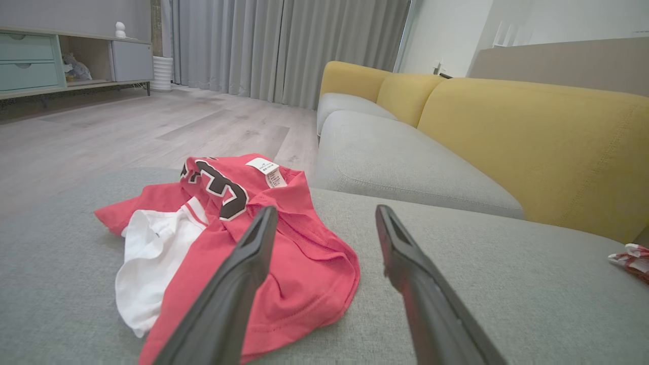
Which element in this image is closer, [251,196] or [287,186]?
[251,196]

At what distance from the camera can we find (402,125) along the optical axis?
4.555ft

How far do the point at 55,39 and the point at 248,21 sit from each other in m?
2.22

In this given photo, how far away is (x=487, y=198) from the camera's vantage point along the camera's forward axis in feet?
2.12

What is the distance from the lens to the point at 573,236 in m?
0.45

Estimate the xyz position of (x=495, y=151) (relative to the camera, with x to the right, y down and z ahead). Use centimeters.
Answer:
(62.7, -15.3, 89.7)

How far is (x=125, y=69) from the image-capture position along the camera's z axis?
2.03 metres

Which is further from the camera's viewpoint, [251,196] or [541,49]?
[541,49]

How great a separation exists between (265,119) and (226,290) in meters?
2.59

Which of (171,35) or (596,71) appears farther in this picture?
(171,35)

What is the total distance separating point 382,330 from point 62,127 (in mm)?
2024

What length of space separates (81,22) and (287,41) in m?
2.10

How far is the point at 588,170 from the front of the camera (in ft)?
1.94

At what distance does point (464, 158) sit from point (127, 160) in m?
1.57

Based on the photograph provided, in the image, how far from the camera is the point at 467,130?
3.574 ft

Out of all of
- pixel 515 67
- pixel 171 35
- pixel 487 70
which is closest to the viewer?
pixel 515 67

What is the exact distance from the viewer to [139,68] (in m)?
2.19

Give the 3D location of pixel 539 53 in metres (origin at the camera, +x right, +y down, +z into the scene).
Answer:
(1.030, -0.674, 1.138)

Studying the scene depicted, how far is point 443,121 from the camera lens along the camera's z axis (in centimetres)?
130.2

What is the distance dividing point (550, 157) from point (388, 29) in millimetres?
3239

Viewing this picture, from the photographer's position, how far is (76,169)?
40.18 inches

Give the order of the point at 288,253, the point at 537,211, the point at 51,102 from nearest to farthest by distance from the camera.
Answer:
the point at 288,253 → the point at 537,211 → the point at 51,102

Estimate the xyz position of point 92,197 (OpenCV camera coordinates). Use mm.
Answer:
(-296, 5, 304)
